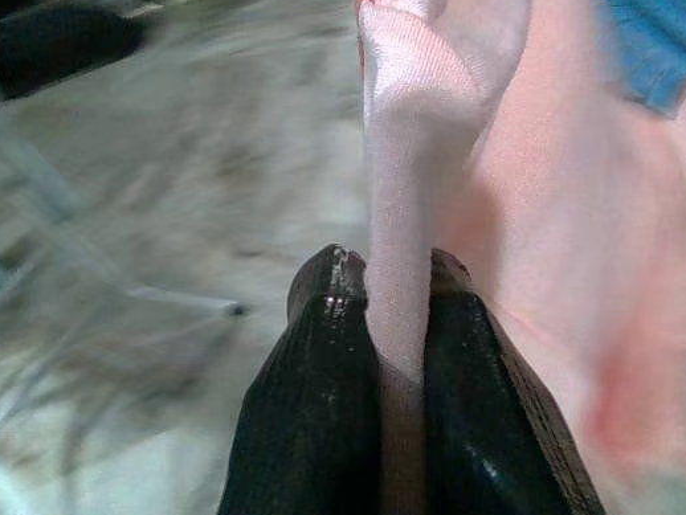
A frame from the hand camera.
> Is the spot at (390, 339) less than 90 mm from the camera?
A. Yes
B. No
A
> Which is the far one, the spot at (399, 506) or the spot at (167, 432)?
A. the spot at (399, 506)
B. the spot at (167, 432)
B
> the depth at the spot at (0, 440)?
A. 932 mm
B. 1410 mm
A
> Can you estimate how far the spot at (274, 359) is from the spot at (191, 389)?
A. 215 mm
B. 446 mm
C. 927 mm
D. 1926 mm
C
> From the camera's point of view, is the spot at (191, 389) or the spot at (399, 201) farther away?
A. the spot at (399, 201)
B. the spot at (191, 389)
B
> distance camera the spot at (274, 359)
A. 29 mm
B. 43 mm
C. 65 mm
C
